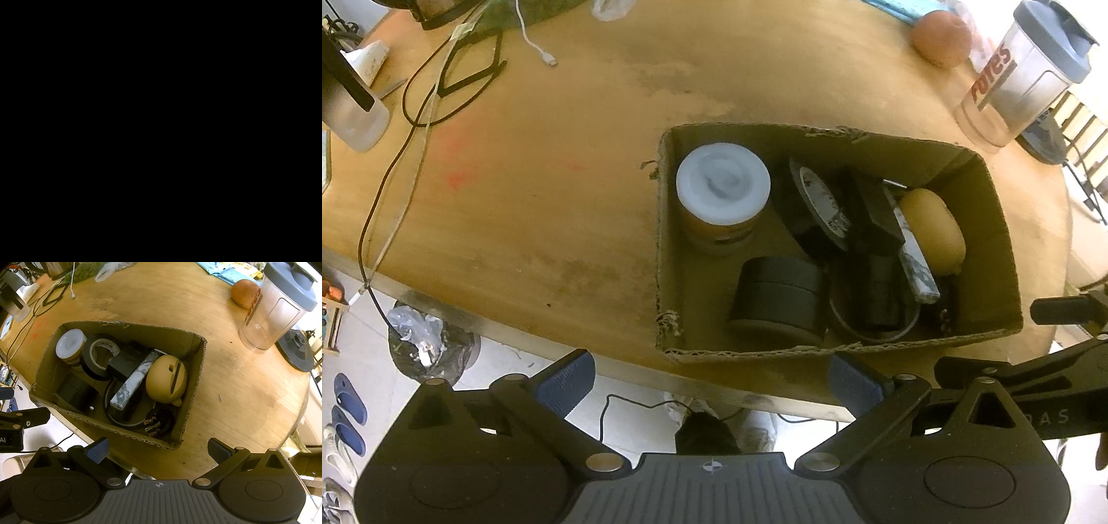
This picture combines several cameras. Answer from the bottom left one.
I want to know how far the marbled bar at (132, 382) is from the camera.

about 7.1 inches

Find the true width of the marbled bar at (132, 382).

about 0.6 inches

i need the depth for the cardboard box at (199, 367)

about 6.3 inches

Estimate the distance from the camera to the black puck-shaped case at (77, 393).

about 7.2 inches

